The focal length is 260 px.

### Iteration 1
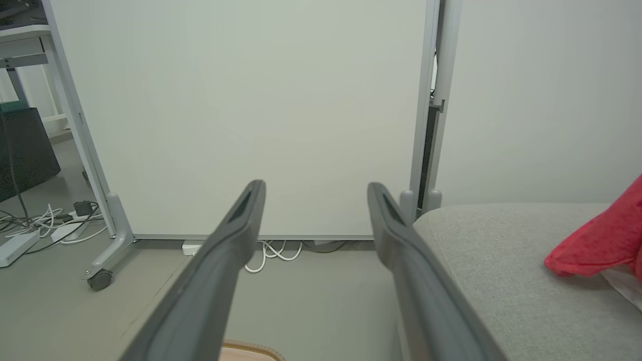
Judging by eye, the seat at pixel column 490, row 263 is 332 mm from the camera.
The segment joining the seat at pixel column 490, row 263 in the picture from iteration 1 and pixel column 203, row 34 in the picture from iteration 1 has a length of 761 mm.
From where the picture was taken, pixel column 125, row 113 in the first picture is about 727 mm away.

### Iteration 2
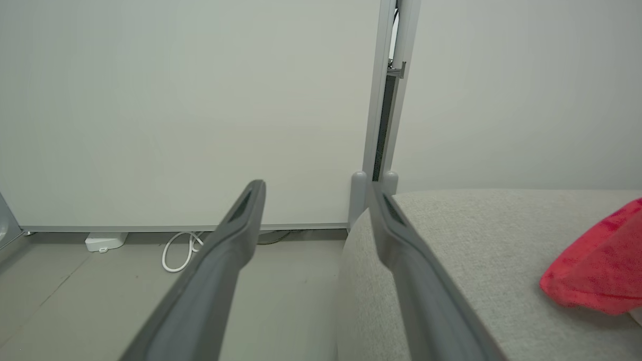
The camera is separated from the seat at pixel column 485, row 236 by 269 mm.
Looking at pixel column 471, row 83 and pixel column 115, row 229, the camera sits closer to pixel column 471, row 83.

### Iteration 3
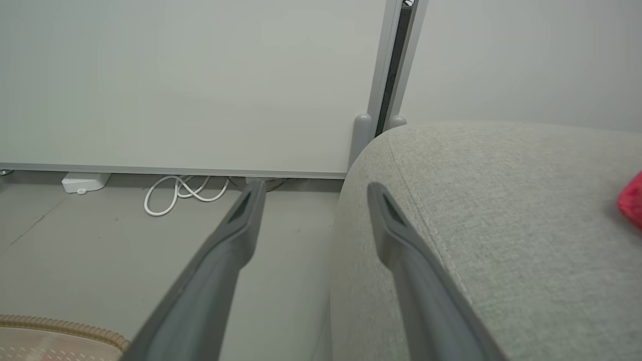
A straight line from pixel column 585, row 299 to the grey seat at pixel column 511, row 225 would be 48 mm long.

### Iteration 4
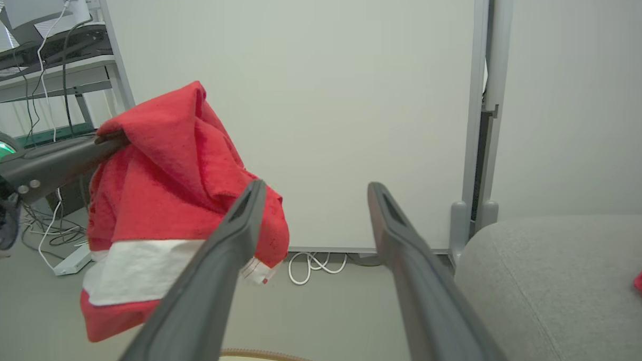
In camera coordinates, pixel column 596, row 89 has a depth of 564 mm.
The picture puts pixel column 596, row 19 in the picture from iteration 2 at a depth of 509 mm.
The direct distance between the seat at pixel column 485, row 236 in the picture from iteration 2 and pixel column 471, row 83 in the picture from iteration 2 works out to 438 mm.
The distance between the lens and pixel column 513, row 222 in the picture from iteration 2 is 287 mm.
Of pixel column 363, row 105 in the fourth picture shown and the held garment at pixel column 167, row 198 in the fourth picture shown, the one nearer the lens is the held garment at pixel column 167, row 198 in the fourth picture shown.
